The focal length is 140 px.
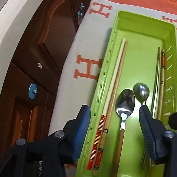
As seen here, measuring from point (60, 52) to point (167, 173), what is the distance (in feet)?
1.499

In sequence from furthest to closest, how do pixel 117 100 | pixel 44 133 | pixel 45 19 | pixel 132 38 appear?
pixel 44 133 > pixel 45 19 > pixel 132 38 > pixel 117 100

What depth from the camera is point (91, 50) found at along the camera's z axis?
0.242m

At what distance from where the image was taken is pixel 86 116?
0.110 meters

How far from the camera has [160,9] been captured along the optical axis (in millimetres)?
268

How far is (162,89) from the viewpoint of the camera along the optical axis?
205 millimetres

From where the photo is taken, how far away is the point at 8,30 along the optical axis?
0.544 feet

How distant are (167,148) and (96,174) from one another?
153 mm

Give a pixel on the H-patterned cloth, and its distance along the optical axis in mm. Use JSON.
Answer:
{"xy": [87, 65], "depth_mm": 234}

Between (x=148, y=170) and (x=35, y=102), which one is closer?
(x=148, y=170)

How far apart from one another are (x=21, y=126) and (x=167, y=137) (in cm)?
29.4

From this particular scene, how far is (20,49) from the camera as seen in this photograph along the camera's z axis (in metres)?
0.236

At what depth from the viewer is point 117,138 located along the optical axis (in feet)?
0.636

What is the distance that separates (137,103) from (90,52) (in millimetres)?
123

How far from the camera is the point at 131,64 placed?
0.229 meters

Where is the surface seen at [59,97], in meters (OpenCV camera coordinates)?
(-0.048, 0.015, 0.220)

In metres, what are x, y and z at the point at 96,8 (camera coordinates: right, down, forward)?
(0.012, -0.180, 0.268)

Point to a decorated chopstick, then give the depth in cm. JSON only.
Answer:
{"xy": [162, 85], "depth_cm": 20.8}

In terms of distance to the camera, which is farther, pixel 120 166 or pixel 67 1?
pixel 67 1
